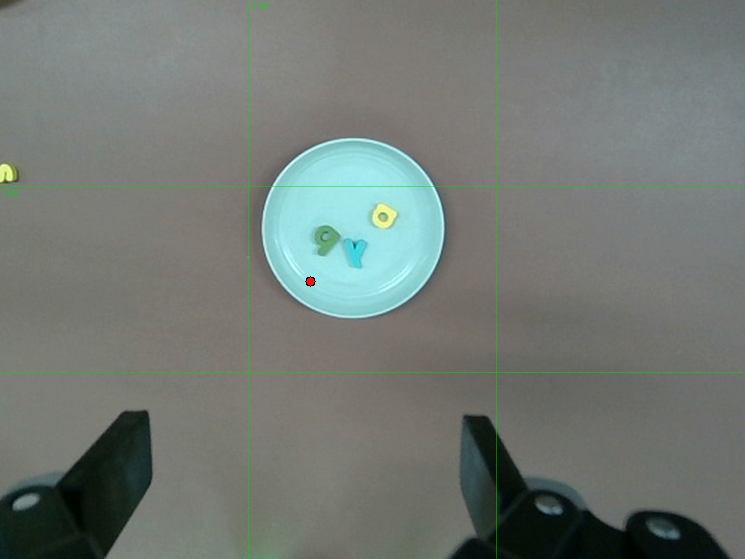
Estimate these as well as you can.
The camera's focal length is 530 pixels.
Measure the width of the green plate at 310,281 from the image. 0.199 meters
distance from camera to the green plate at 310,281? 0.603 meters
